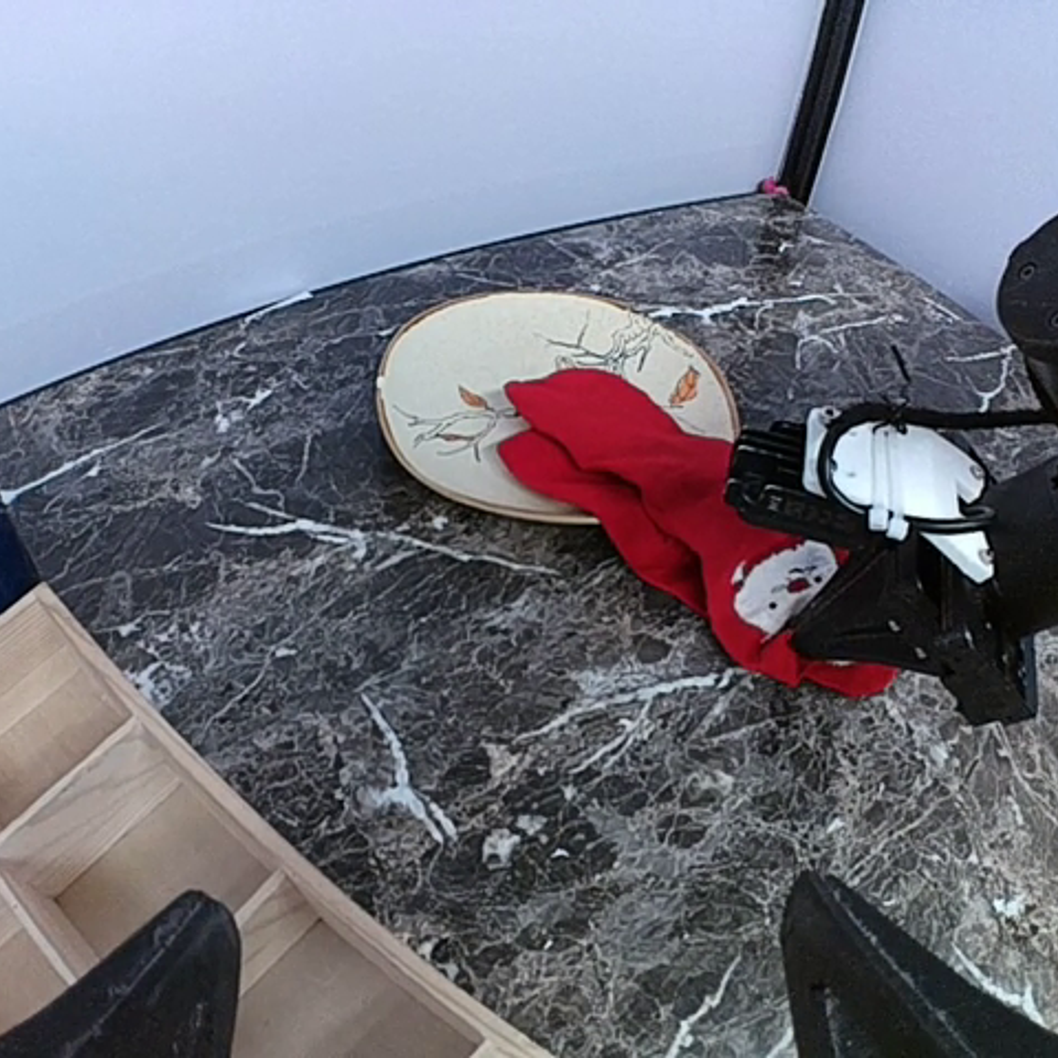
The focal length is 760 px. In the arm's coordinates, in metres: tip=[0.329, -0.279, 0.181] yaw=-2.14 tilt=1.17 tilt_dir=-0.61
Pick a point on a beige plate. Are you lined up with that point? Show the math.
Beige plate: pixel (448, 417)
Spot straight below the gripper: (470, 1019)
Offset right in the image ≈ -0.013 m
Offset up in the image ≈ 0.295 m
Image right, in the arm's axes = (cos(yaw), sin(yaw)) = (cos(-2.14), sin(-2.14)) = (-0.539, -0.842)
Image up, in the arm's axes = (-sin(yaw), cos(yaw)) = (0.842, -0.539)
Move = offset right · image right + offset up · image up = -0.013 · (-0.539, -0.842) + 0.295 · (0.842, -0.539) = (0.255, -0.148) m
New position = tip + move = (0.329, -0.279) + (0.255, -0.148) = (0.584, -0.427) m
Length of the move = √(0.255² + (-0.148)²) = 0.295 m
Lined up (within 0.02 m)? 0.295 ≥ 0.02, so no
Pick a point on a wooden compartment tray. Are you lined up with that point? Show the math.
Wooden compartment tray: pixel (12, 904)
Spot straight below the gripper: (470, 1019)
Offset right in the image ≈ -0.141 m
Offset up in the image ≈ 0.017 m
Image right, in the arm's axes = (cos(yaw), sin(yaw)) = (cos(-2.14), sin(-2.14)) = (-0.539, -0.842)
Image up, in the arm's axes = (-sin(yaw), cos(yaw)) = (0.842, -0.539)
Move = offset right · image right + offset up · image up = -0.141 · (-0.539, -0.842) + 0.017 · (0.842, -0.539) = (0.090, 0.110) m
New position = tip + move = (0.329, -0.279) + (0.090, 0.110) = (0.419, -0.169) m
Length of the move = √(0.090² + 0.110²) = 0.142 m
Lined up (within 0.02 m)? 0.142 ≥ 0.02, so no
